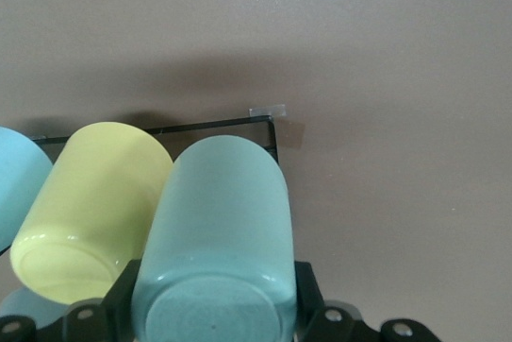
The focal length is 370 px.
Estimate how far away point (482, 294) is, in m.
0.368
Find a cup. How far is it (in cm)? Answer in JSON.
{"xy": [88, 220], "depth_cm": 17.1}
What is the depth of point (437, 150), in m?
0.318
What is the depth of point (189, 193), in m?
0.156
